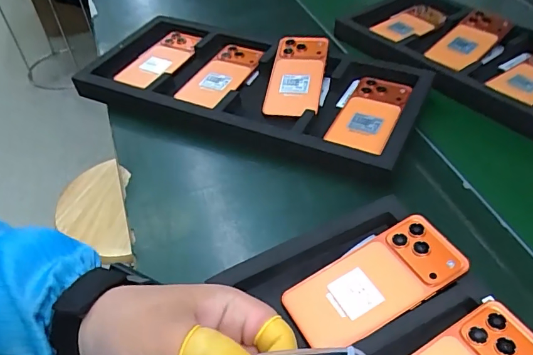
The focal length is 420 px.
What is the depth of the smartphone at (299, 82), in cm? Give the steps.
Opposite edges: (302, 36), (288, 117)
Actual span parallel to the image plane ≈ 11.3 cm
Span in the image = sqrt((302 - 288)^2 + (117 - 36)^2) = 82 px
Distance from the camera = focal length * actual span / span in the image = 420 * 11.3 / 82 = 57.9 cm
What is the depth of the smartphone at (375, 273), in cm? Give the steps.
Opposite edges: (299, 331), (448, 240)
Actual span parallel to the image plane ≈ 15.9 cm
Span in the image = sqrt((448 - 299)^2 + (331 - 240)^2) = 175 px
Distance from the camera = focal length * actual span / span in the image = 420 * 15.9 / 175 = 38.2 cm
